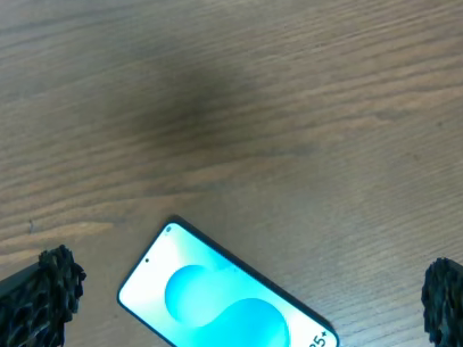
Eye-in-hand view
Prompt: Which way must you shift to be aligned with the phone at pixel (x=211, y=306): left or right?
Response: left

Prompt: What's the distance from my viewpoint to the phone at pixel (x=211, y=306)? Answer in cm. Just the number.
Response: 27.4

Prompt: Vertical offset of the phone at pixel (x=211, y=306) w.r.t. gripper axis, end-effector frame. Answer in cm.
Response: down by 15.3

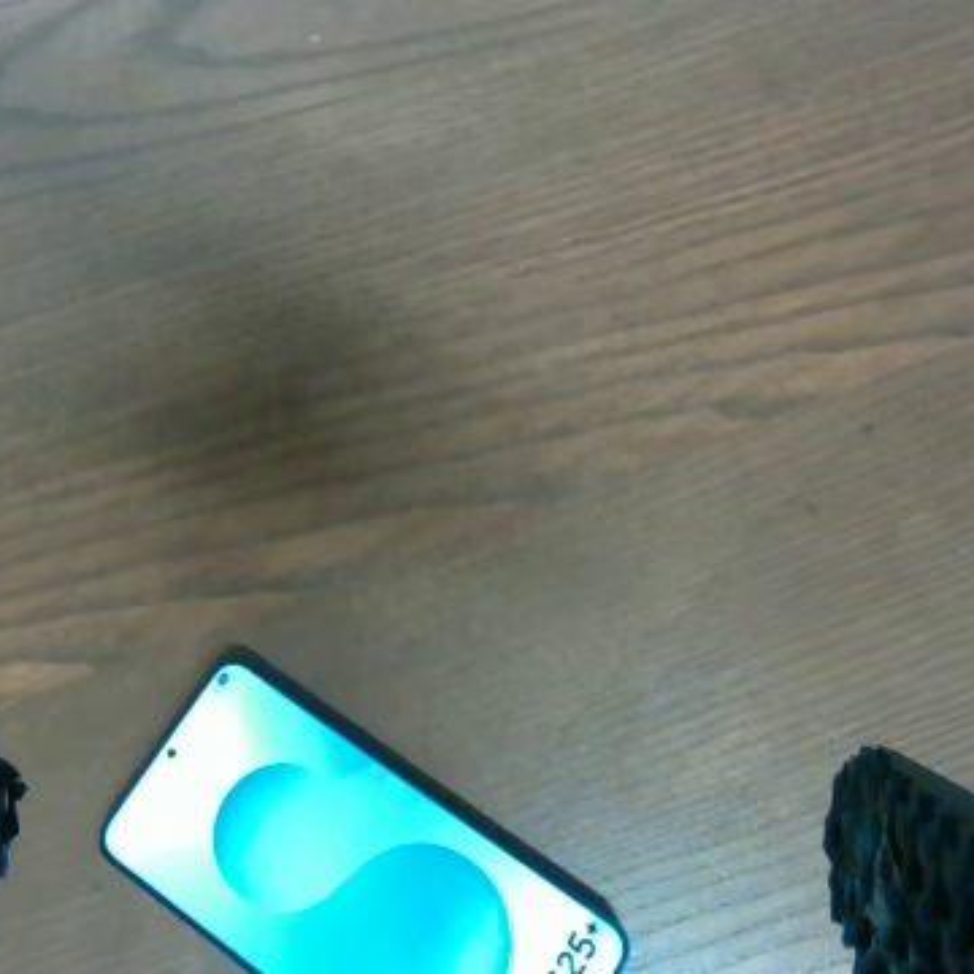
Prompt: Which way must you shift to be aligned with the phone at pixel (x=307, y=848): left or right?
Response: left

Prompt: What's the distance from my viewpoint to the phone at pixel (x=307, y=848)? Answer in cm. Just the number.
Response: 27.5

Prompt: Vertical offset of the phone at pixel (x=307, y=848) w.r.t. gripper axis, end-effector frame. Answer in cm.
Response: down by 15.1

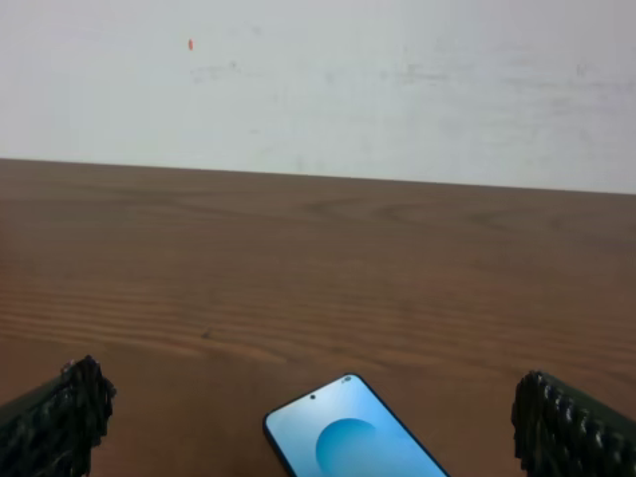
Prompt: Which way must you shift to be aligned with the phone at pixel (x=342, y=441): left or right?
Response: right

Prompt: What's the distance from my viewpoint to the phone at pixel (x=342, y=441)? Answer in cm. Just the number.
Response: 25.8

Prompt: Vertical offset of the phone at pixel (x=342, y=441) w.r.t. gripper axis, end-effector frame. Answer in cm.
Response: down by 14.9

